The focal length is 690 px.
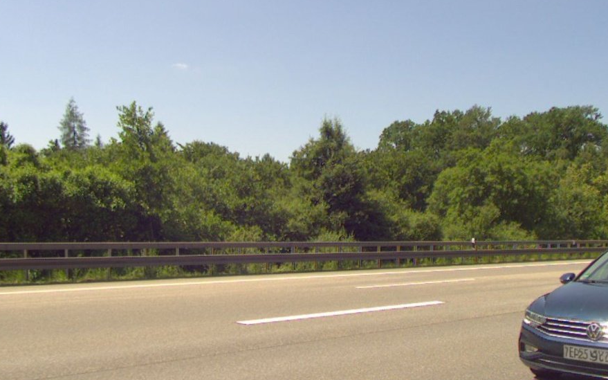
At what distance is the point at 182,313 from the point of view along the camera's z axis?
12.2 meters

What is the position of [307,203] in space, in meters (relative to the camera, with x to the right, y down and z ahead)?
(0.14, 0.72, 36.22)

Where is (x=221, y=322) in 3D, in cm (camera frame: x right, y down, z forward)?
(-134, 208, 1099)

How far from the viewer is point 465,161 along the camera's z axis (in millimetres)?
55675

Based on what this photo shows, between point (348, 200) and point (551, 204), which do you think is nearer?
point (348, 200)

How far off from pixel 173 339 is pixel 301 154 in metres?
30.0

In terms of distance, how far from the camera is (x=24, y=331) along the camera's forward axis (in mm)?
9703

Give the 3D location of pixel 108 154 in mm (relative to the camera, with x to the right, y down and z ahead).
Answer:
(-9108, -1612, 31315)

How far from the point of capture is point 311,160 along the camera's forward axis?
38352 millimetres

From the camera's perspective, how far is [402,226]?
1536 inches

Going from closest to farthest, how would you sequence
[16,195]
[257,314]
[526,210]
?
[257,314], [16,195], [526,210]

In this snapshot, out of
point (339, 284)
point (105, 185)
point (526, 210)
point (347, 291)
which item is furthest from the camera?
point (526, 210)

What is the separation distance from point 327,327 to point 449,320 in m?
2.39

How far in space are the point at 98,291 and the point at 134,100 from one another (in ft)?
41.4

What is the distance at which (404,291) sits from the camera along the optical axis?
692 inches

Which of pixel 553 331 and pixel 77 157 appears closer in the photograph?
pixel 553 331

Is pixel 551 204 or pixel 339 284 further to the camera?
pixel 551 204

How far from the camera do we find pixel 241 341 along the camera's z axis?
9.07m

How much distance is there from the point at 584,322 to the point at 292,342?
372cm

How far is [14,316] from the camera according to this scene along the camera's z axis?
11.2 metres

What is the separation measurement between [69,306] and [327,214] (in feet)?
79.5

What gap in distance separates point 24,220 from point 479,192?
37092mm

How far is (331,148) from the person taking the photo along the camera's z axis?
38.7 metres
